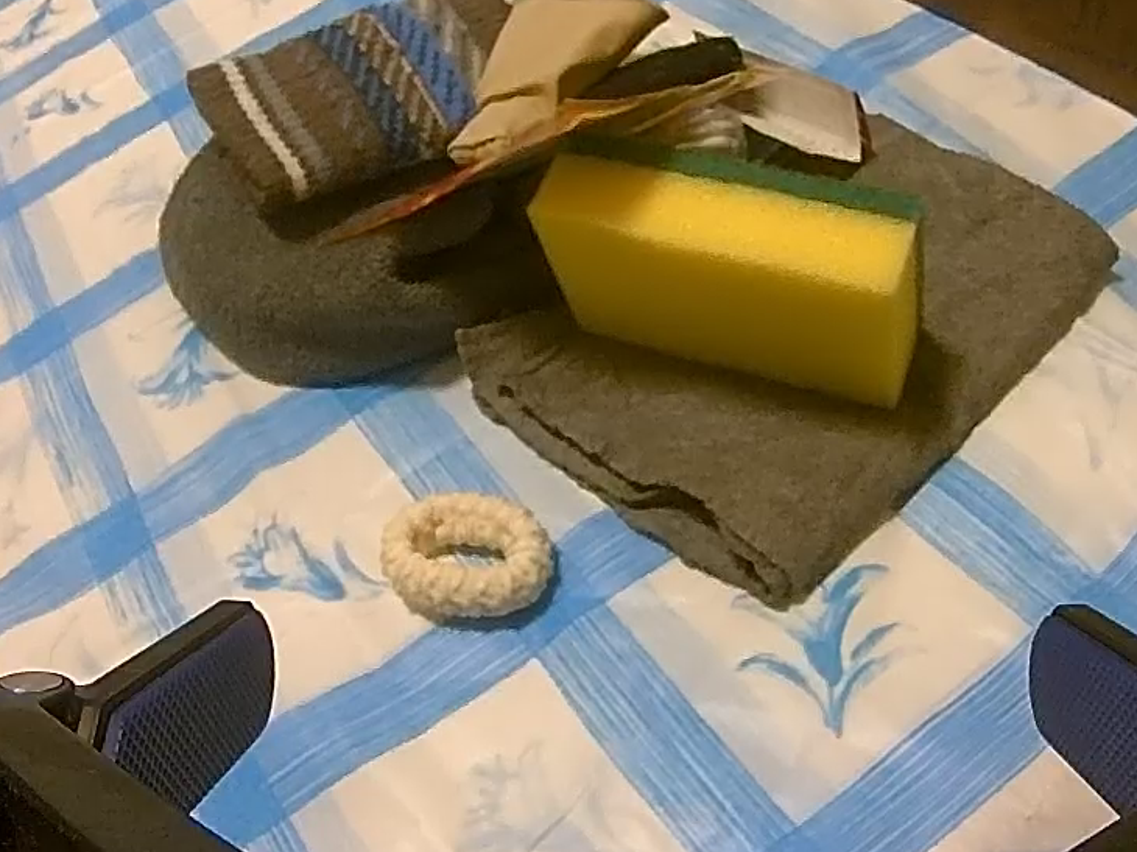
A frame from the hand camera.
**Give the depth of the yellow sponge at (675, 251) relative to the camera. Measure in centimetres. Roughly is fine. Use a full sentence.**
In camera coordinates, the yellow sponge at (675, 251) has a depth of 33 cm.

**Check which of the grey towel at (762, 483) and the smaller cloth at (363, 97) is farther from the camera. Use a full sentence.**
In terms of distance to the camera, between the grey towel at (762, 483) and the smaller cloth at (363, 97) the larger belongs to the smaller cloth.

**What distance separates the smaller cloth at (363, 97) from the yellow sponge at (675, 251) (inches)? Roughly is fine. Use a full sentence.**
Measured point to point, the smaller cloth at (363, 97) and the yellow sponge at (675, 251) are 7 in apart.

